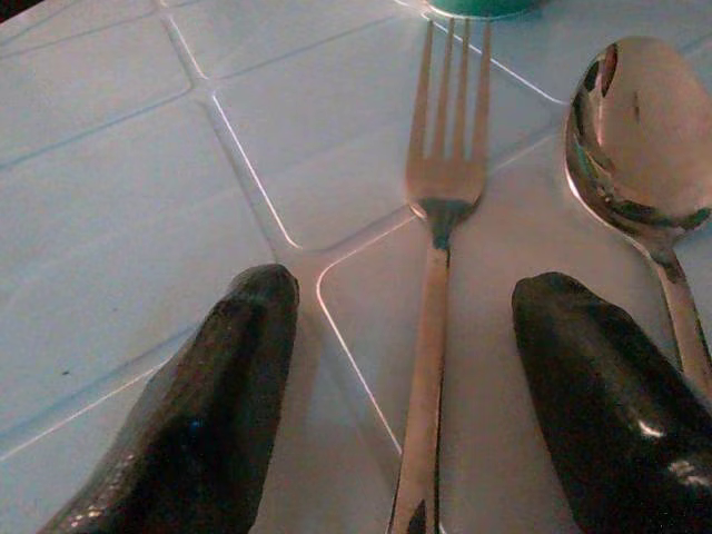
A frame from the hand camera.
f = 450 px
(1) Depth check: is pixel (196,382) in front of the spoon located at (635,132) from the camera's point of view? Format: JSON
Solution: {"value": true}
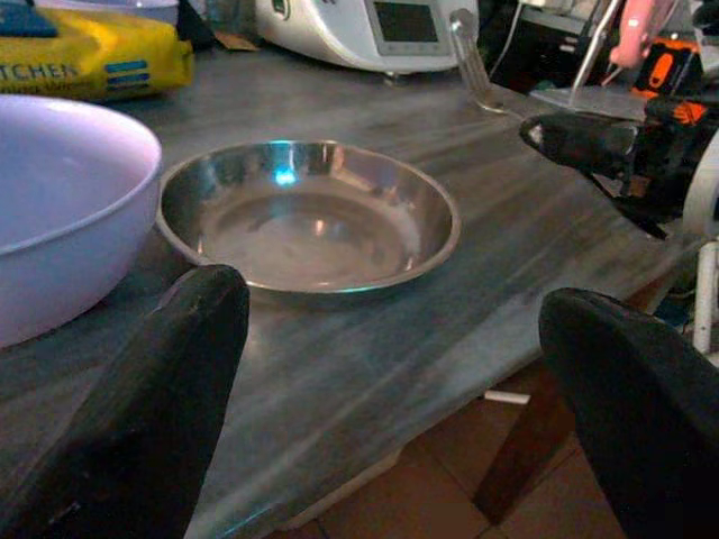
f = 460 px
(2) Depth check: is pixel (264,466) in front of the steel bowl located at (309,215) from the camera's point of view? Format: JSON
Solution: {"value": true}
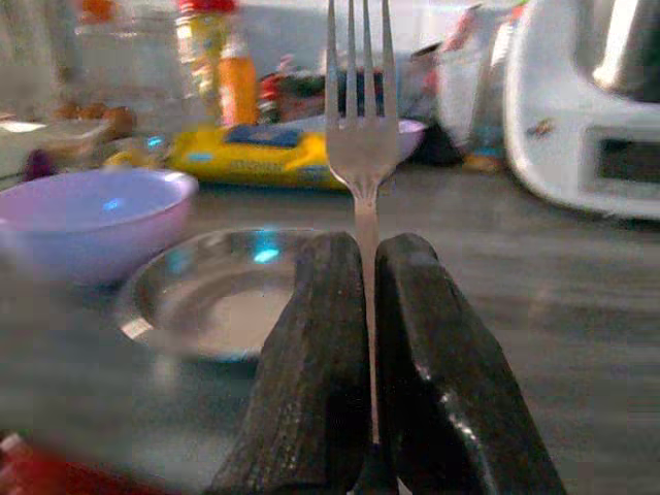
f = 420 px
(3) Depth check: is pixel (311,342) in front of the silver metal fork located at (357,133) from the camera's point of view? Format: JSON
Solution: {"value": true}
